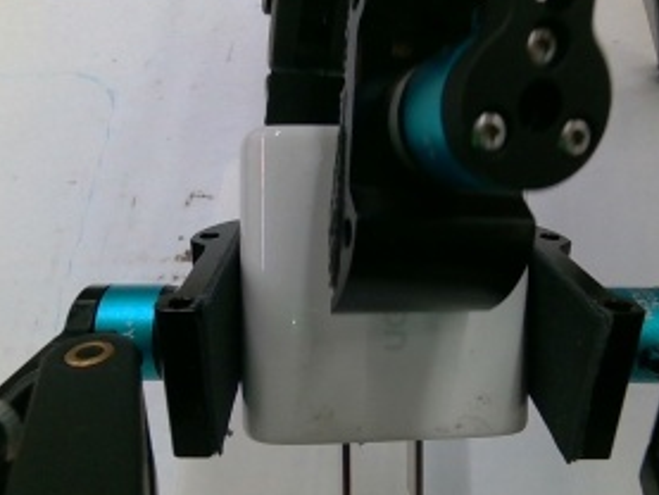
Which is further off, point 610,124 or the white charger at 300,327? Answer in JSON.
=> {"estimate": "point 610,124"}
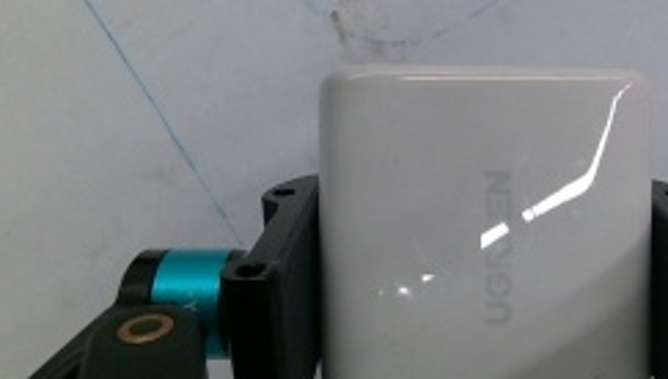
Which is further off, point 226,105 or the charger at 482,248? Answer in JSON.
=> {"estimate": "point 226,105"}
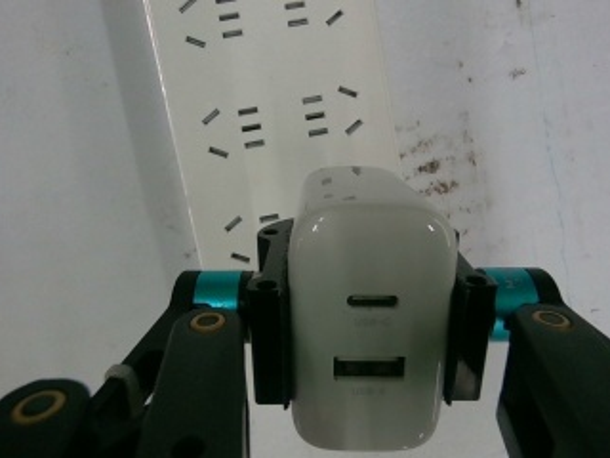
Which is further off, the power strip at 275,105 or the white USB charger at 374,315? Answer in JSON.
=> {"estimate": "power strip"}
